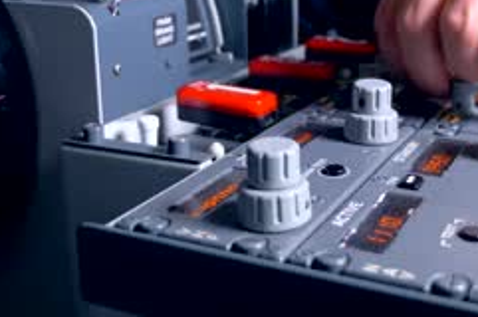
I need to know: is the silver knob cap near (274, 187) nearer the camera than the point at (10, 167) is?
Yes
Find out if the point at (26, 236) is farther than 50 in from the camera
No
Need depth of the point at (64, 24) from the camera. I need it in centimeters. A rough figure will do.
54
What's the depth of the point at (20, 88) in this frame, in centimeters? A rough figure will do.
54
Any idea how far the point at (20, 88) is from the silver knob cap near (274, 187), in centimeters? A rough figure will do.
16
